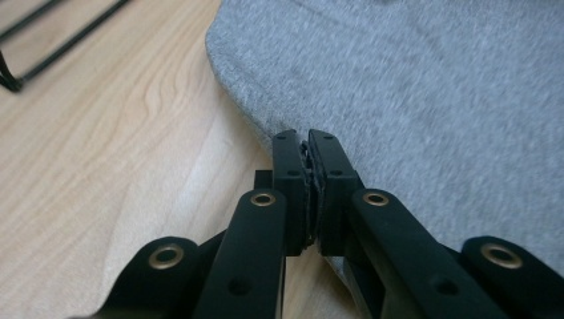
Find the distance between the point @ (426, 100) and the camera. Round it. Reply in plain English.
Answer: About 6 inches.
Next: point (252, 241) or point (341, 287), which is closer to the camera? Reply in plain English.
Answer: Point (252, 241) is closest.
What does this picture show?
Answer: A black robotic gripper with its jaws nearly closed is at the edge of a piece of grey fabric, with part of a thin black frame at the top left.
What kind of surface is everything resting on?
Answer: It's a light surface with a wood grain look.
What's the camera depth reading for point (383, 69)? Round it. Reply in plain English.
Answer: It's about 6 inches away.
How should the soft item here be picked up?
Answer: Pinch an edge and lift gently.
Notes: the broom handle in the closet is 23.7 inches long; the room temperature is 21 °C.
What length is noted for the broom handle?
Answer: 23.7 inches
